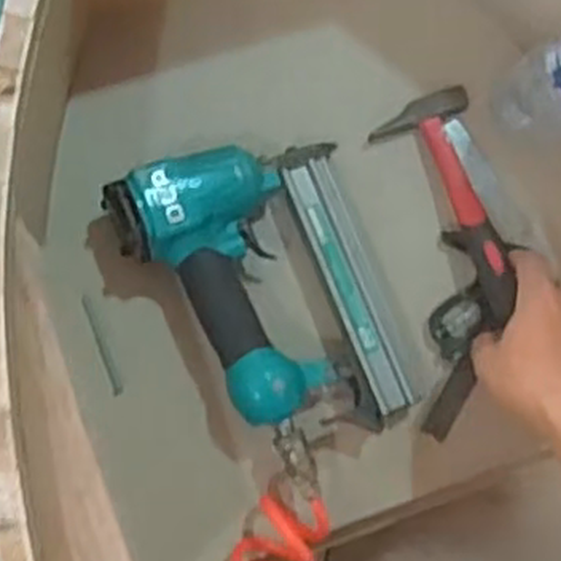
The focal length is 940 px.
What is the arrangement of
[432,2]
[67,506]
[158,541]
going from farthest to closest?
1. [432,2]
2. [158,541]
3. [67,506]

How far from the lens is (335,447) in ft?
2.336

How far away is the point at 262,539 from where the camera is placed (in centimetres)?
69.0

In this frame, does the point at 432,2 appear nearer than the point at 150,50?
No

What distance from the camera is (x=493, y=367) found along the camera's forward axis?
61.8 cm

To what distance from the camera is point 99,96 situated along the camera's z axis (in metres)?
0.710

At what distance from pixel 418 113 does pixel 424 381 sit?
0.684ft

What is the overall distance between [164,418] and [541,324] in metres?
0.277

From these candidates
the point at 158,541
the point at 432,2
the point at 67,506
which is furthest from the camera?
the point at 432,2

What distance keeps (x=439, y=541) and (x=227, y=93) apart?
2.995ft

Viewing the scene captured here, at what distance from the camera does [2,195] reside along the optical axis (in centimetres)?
49.7

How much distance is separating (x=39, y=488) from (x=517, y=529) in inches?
41.50

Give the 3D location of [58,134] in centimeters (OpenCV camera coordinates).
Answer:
(-16.4, -10.8, 69.7)

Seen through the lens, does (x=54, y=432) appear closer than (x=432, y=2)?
Yes

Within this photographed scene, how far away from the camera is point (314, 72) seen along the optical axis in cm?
74.4

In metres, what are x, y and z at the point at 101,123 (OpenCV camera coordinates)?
(-0.135, -0.118, 0.710)

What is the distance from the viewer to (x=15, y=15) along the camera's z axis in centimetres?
50.8

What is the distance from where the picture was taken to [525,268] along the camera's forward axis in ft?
2.164

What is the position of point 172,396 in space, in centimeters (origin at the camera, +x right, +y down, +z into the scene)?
(-8.0, 8.6, 69.8)

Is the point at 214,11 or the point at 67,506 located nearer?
the point at 67,506

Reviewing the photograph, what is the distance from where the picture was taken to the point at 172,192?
64.1cm

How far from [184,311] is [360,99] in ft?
0.716

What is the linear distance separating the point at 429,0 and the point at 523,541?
0.915 meters
